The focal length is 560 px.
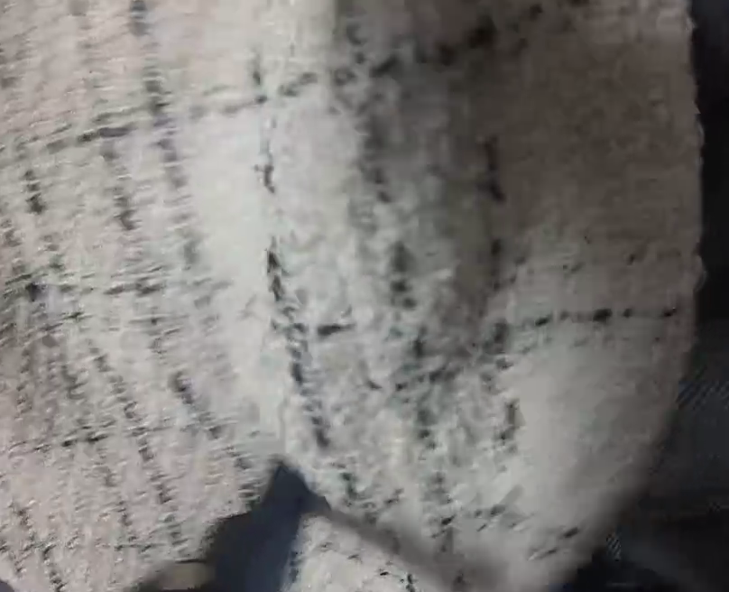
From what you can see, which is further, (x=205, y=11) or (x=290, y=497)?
(x=290, y=497)

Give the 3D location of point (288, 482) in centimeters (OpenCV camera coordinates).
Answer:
(-1.4, 3.3, 9.3)

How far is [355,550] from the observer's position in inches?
3.75

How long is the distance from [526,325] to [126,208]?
0.061m

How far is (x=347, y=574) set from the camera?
98mm

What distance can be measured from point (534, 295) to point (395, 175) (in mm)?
23

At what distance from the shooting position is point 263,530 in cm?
8.6

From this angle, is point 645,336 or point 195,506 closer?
point 645,336

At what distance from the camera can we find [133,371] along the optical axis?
0.296ft

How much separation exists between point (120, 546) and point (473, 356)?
3.56 inches

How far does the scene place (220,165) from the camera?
0.074 m

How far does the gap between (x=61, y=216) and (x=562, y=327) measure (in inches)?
3.12

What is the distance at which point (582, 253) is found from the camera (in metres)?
0.065

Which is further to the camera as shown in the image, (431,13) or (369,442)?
(369,442)

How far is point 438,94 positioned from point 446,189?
1.2 centimetres

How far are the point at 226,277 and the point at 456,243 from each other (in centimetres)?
3.5

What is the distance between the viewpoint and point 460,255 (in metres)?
0.068

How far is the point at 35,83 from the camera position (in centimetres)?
7.3

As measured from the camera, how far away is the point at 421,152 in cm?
6.4

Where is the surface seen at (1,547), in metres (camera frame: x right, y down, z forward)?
(-0.096, 0.062, 0.109)

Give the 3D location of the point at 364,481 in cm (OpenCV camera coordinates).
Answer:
(0.0, 3.0, 8.6)
